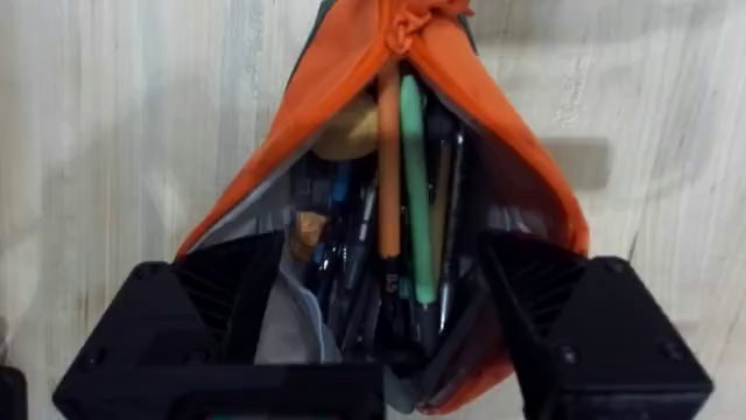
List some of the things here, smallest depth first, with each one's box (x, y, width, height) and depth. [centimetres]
1. orange marker: [378, 62, 23, 268]; 18.3 cm
2. green marker: [400, 75, 38, 280]; 19.3 cm
3. beige round object: [312, 94, 66, 67]; 20.1 cm
4. black pen: [336, 177, 42, 146]; 22.3 cm
5. small orange-brown object: [290, 212, 38, 49]; 23.2 cm

